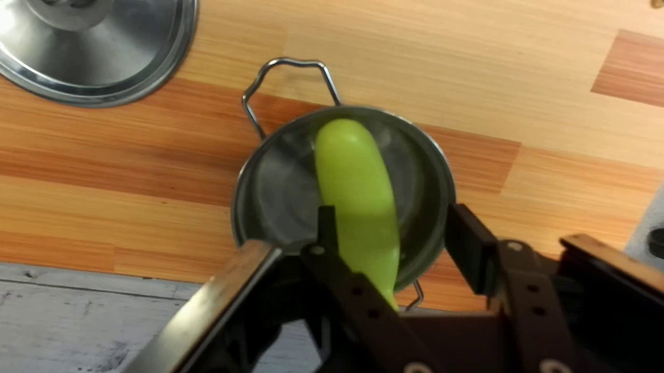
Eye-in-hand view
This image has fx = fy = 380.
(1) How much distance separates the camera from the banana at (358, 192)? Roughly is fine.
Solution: 16 cm
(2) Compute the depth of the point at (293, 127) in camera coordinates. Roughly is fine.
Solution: 17 cm
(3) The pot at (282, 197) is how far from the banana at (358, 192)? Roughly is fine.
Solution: 5 cm
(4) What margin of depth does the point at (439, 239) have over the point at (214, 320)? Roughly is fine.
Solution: 9 cm
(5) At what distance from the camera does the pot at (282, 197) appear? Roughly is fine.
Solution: 19 cm
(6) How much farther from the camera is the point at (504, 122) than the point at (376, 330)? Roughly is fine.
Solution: 11 cm
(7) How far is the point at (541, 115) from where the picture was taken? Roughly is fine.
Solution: 19 cm
